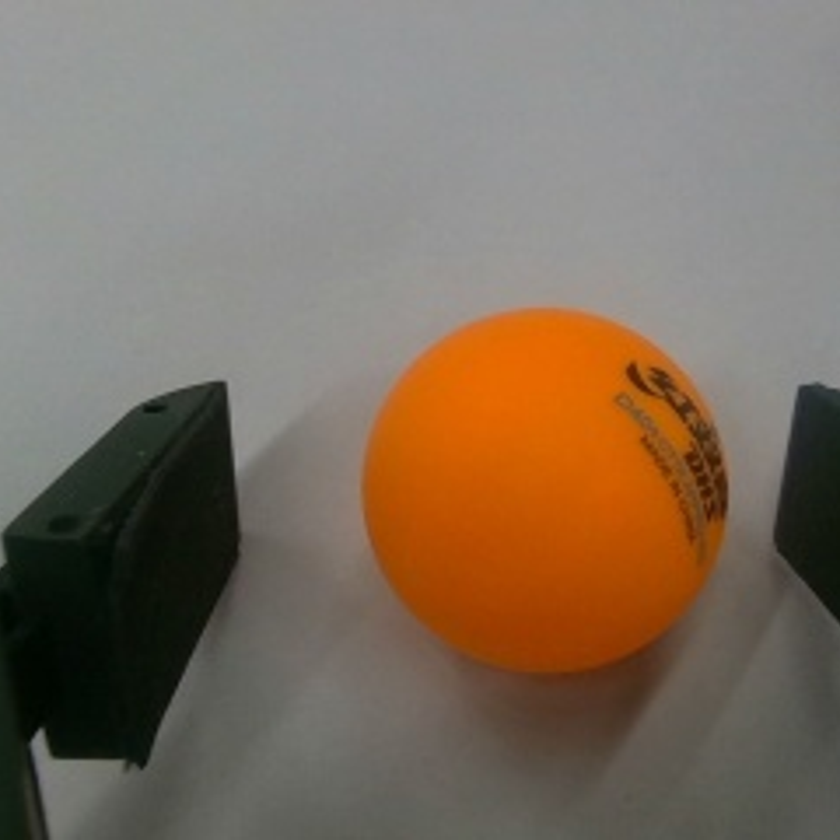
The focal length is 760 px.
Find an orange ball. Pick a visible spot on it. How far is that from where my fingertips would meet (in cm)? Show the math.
Where the fingertips would meet: at (498, 433), depth ≈ 11.2 cm
Orange ball: at (547, 481), depth ≈ 7.0 cm
Ahead = object depth - fingertip depth = 7.0 - 11.2 = -4.2 cm
Right of the fingertips ≈ 0.1 cm
Down from the fingertips ≈ 0.4 cm
Total distance = √(ahead² + right² + down²) = √((-4.2)² + 0.1² + 0.4²) = 4.2 cm
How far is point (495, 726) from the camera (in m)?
0.093
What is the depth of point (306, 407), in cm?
11.3
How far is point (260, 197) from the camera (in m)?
0.133
